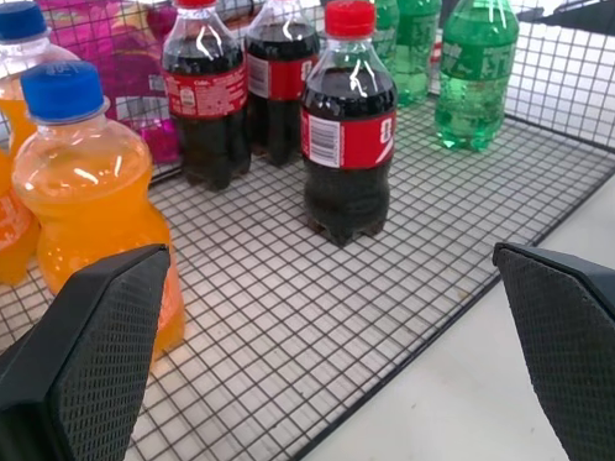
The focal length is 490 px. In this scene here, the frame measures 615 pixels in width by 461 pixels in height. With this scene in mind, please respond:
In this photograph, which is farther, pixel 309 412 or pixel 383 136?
pixel 383 136

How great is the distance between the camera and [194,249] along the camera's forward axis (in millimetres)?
344

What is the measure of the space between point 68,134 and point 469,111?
34.2 centimetres

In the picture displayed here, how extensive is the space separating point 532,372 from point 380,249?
249 millimetres

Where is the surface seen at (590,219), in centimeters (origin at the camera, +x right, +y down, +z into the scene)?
(21.0, -0.8, 36.3)

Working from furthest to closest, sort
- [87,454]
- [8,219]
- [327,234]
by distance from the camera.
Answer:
[327,234]
[8,219]
[87,454]

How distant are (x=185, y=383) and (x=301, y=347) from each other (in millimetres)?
66

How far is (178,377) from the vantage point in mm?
259

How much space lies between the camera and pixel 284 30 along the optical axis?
1.181 feet

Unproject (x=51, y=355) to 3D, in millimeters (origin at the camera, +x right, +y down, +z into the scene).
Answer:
(-33, 16, 62)

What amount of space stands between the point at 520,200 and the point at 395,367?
199 mm

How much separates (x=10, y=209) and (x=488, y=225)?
1.067 feet

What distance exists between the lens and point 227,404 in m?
0.245

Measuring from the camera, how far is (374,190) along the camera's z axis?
320mm

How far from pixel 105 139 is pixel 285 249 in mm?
171

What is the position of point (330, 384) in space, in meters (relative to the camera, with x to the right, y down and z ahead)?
(0.012, 0.080, 0.255)

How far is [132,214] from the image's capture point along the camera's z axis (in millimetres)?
208

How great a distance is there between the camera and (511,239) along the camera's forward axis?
348 mm

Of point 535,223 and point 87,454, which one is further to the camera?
point 535,223

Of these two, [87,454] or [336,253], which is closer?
[87,454]

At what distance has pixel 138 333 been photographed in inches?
3.37

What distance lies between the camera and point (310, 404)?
0.800 ft

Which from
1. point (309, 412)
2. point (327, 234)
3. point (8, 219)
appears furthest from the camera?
point (327, 234)
